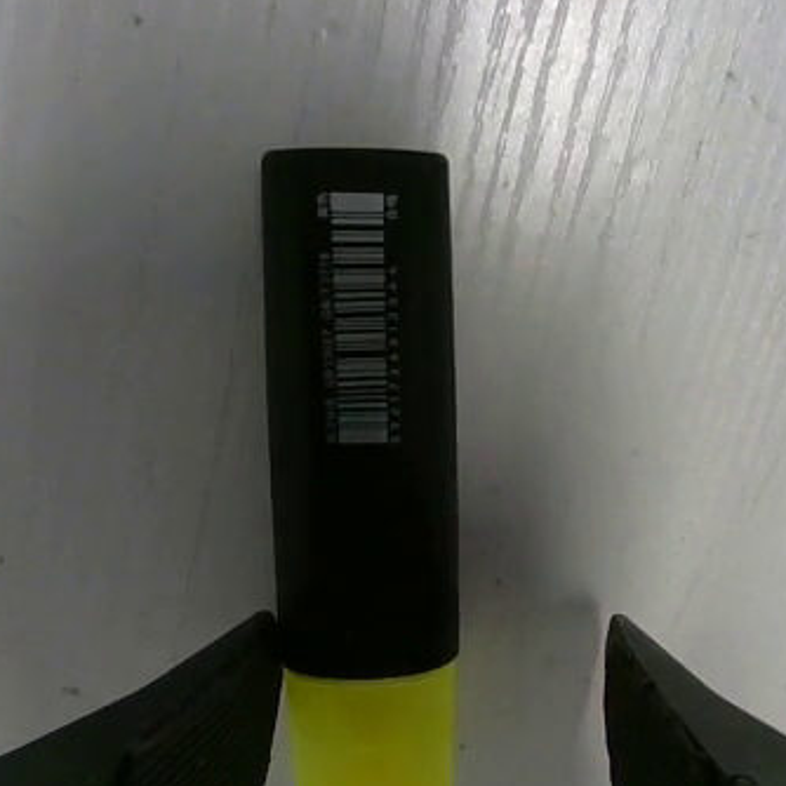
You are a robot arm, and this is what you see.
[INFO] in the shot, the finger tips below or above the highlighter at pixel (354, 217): below
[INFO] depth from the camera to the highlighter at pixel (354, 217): 11.6 cm
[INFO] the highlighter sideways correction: 1.0 cm left
